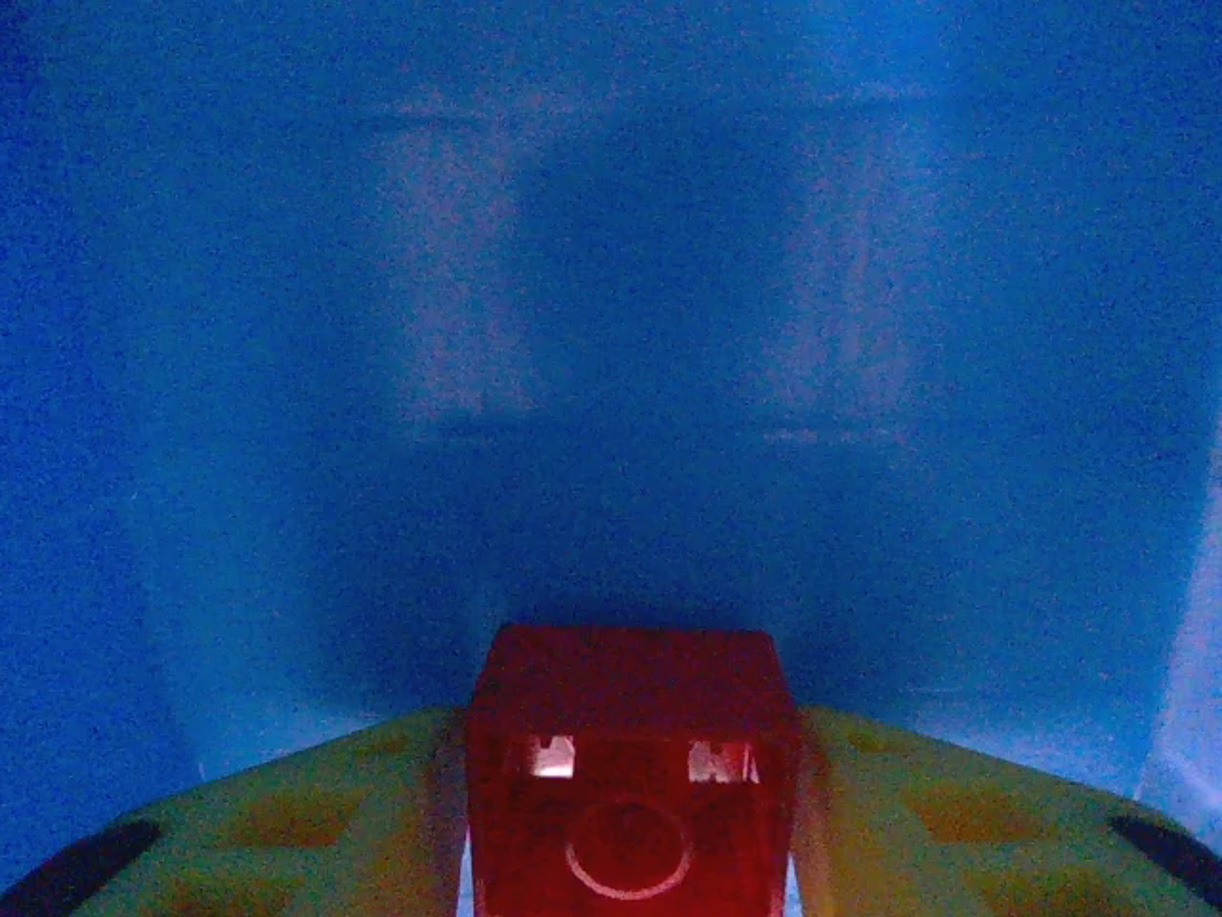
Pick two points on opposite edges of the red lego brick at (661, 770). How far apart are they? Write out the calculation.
True size ≈ 3.4 cm
Endpoints: (468, 770), (797, 770)
Size in pixels = 797 - 468 = 329 px
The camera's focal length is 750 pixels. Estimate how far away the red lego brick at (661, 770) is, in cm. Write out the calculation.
Distance = focal length · true size / size in pixels = 750 · 3.4 / 329 = 7.8 cm
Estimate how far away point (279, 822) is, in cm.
7.1
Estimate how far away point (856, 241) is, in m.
0.078
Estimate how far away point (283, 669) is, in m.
0.095
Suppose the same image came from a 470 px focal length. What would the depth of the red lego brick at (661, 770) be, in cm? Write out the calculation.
Distance = focal length · true size / size in pixels = 470 · 3.4 / 329 = 4.9 cm
